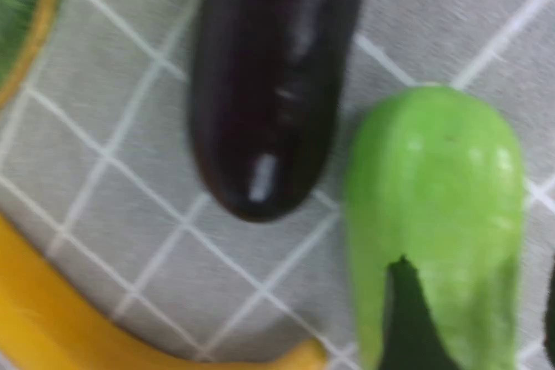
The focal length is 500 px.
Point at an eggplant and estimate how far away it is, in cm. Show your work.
Pixel: (270, 91)
Edge pixels: (190, 74), (338, 101)
Span in pixels = √((338 − 190)² + (101 − 74)²) = 150 px
Real span ≈ 4.0 cm
Distance = focal length × real span ÷ span in pixels = 500 × 4.0 ÷ 150 = 13.3 cm
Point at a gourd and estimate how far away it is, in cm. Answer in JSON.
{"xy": [435, 164], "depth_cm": 12.4}
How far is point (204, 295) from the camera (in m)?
0.208
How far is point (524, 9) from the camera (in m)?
0.135
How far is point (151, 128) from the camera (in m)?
0.185
